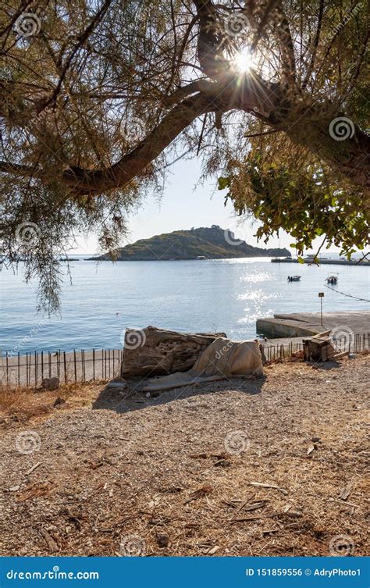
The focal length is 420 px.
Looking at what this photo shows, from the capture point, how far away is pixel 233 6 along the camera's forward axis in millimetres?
2033

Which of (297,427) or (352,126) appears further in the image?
(297,427)

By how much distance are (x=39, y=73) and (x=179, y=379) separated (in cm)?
722

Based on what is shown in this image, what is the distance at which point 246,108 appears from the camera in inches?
99.2

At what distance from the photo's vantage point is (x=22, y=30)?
2057mm

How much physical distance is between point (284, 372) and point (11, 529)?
7.43 meters

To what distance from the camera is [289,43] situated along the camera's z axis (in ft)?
6.73

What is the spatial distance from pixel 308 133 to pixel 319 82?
0.27m

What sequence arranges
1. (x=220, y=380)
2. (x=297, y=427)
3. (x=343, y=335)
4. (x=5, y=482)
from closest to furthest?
(x=5, y=482), (x=297, y=427), (x=220, y=380), (x=343, y=335)

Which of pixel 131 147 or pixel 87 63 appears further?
pixel 131 147

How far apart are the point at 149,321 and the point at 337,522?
138 feet

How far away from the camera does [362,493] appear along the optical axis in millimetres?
3221

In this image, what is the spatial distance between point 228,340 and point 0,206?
7523 mm

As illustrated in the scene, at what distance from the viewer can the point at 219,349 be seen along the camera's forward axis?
30.2 ft

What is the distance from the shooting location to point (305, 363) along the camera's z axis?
10.6 m

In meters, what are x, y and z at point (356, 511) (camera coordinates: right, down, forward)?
(1.20, 1.52, 2.96)

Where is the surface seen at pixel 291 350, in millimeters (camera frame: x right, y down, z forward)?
(3474, 1833, 13758)

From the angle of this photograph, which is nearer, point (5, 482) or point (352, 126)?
point (352, 126)

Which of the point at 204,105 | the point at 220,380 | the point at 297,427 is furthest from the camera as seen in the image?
the point at 220,380

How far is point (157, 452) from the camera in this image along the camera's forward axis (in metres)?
4.52

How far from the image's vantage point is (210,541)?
2738 millimetres

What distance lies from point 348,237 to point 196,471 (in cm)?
265

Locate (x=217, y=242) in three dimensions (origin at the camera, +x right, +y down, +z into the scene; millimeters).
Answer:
(5116, -8136, 66625)
